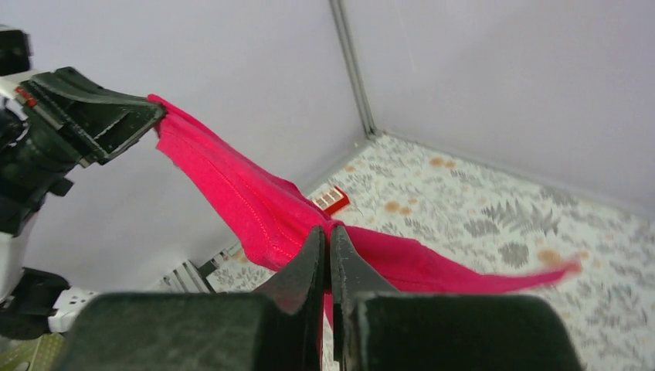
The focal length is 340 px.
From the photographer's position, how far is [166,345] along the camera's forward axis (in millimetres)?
31

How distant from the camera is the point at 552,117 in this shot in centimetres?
68.2

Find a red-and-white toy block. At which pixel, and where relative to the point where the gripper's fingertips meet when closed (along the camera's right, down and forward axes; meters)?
[332, 199], offset (0.006, 0.010, 0.756)

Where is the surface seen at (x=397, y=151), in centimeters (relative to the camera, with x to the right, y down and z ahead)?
(20.7, -11.9, 103.6)

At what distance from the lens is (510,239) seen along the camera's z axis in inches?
27.51

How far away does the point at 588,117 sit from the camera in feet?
2.07

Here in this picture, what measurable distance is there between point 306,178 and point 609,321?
2.682 feet

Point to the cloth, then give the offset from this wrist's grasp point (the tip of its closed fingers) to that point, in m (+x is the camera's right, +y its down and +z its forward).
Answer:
(255,212), offset (-0.043, -0.005, 0.044)

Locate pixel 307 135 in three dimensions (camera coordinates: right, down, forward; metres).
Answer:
(-0.071, -0.167, 1.042)

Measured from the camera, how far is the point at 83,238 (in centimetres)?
74.9

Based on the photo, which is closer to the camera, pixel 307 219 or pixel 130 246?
pixel 307 219

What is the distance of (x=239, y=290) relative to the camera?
81.3 cm

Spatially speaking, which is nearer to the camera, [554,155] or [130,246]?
[554,155]

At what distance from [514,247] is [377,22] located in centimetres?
64.6

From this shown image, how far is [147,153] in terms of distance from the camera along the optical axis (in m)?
0.77

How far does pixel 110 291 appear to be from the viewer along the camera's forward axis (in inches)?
32.85

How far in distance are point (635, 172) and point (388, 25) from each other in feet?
2.06

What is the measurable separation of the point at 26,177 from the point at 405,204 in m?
0.73

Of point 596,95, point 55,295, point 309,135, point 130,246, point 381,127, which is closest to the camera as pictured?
point 55,295
